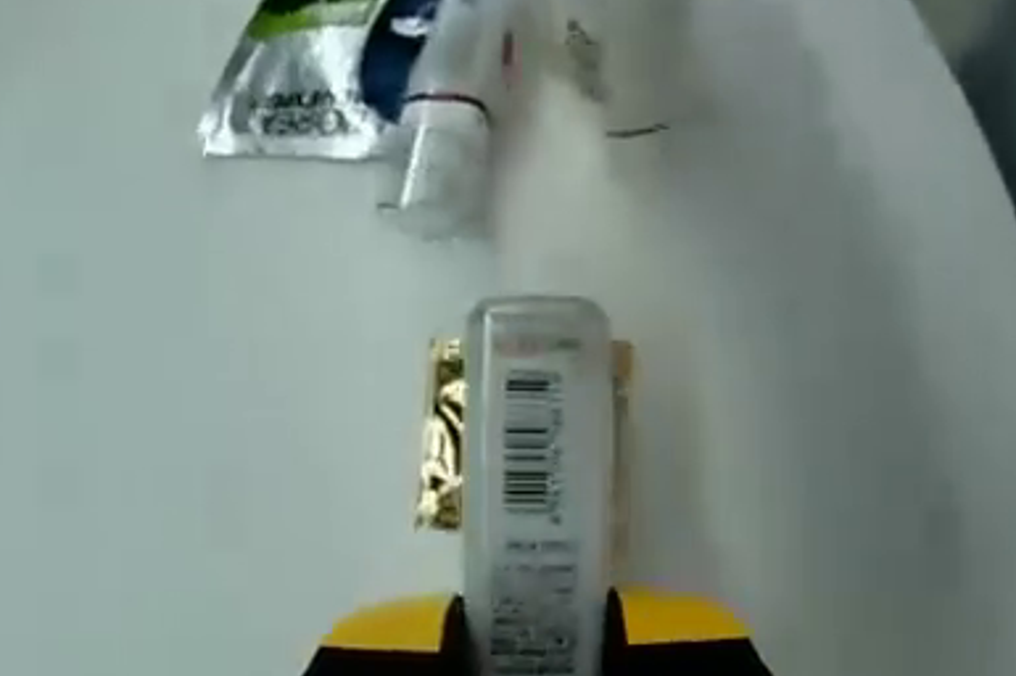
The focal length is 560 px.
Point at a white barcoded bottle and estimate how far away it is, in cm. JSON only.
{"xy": [539, 352], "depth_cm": 10.5}
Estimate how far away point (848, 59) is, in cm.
17.3
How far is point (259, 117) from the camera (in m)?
0.21
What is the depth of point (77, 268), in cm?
22.4
